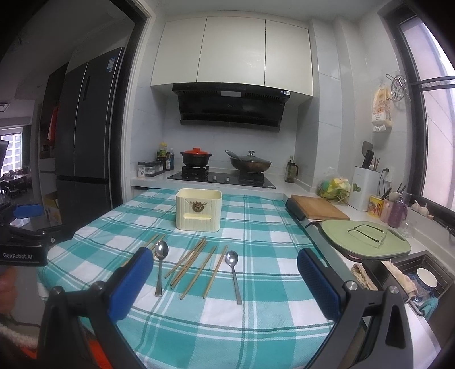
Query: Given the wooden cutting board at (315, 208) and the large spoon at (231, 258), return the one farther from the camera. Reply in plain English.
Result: Given the wooden cutting board at (315, 208) and the large spoon at (231, 258), the farther one from the lens is the wooden cutting board.
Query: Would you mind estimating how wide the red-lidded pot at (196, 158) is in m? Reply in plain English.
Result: The real width of the red-lidded pot at (196, 158) is roughly 0.204 m.
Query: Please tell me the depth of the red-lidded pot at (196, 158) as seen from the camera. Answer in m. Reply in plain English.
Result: The range from the camera to the red-lidded pot at (196, 158) is 1.256 m.
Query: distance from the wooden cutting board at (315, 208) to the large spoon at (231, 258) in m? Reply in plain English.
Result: The Euclidean distance from the wooden cutting board at (315, 208) to the large spoon at (231, 258) measures 0.483 m.
